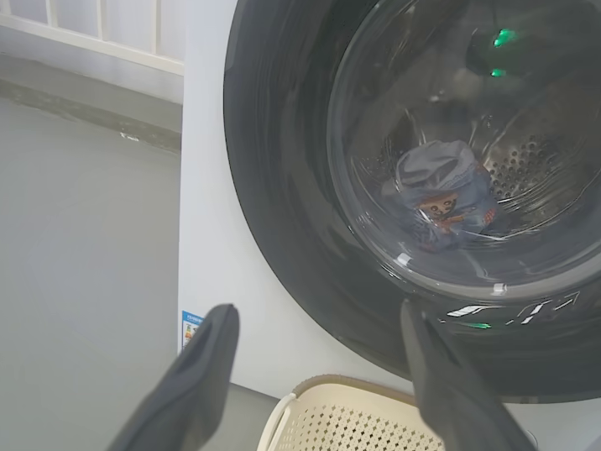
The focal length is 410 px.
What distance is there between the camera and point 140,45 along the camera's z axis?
131.9 centimetres

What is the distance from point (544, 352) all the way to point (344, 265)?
0.226 m

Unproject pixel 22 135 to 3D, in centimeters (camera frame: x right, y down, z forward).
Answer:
(-85.4, -27.4, 134.0)

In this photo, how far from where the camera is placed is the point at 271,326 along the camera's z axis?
54.3 centimetres

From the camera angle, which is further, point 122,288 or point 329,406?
point 122,288

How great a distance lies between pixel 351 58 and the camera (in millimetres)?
395

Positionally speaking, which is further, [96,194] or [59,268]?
[96,194]

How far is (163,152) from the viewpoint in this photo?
1376 mm

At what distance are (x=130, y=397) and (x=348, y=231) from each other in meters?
0.416

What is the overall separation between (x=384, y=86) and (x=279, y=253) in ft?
0.663

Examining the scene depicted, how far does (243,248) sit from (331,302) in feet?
0.422

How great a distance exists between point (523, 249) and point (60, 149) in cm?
132.0

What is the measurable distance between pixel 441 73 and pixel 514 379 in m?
0.323

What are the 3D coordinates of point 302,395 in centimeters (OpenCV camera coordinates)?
(0.3, 21.3, 49.2)

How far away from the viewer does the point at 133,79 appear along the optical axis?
57.21 inches

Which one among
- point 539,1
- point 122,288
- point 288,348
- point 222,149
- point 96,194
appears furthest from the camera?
point 96,194

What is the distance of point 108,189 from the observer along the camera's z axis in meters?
1.112

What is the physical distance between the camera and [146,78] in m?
1.438

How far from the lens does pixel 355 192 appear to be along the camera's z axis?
1.508 ft

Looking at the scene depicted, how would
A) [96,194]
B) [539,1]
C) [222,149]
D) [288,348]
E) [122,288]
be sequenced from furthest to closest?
[96,194] > [122,288] > [288,348] > [222,149] > [539,1]

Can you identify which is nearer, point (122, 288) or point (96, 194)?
point (122, 288)

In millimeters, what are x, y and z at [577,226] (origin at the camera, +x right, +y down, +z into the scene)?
(286, 0, 398)

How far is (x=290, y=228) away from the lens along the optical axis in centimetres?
43.4
